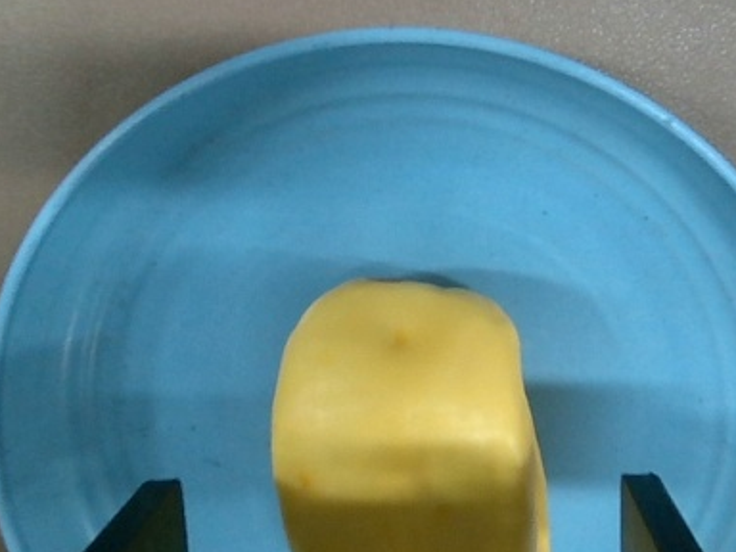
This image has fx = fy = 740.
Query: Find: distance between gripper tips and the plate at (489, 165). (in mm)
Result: Close to 75 mm.
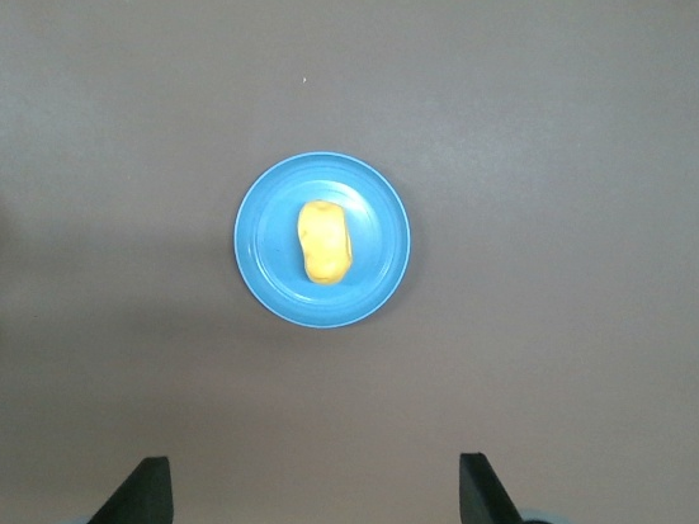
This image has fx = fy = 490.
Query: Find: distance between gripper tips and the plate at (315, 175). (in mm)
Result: Close to 422 mm.
